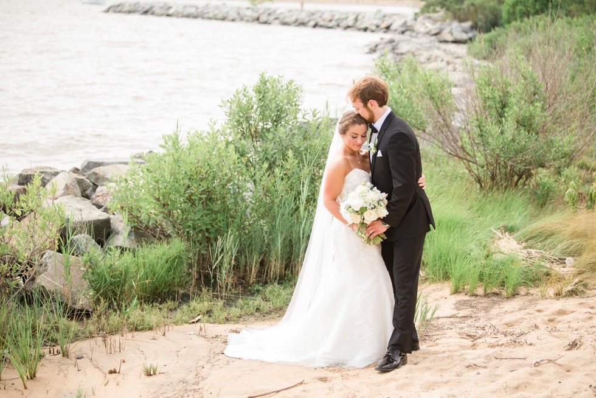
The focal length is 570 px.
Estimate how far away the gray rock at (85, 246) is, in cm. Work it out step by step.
Opposite edges: (68, 248), (102, 249)
Actual span ≈ 39.7 cm
Span in pixels = sqrt((102 - 68)^2 + (249 - 248)^2) = 34 px
Depth = focal length * actual span / span in pixels = 570 * 39.7 / 34 = 665.6 cm
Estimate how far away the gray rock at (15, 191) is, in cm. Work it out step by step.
Opposite edges: (10, 182), (19, 198)
Actual span ≈ 27.4 cm
Span in pixels = sqrt((19 - 10)^2 + (198 - 182)^2) = 18 px
Depth = focal length * actual span / span in pixels = 570 * 27.4 / 18 = 867.7 cm
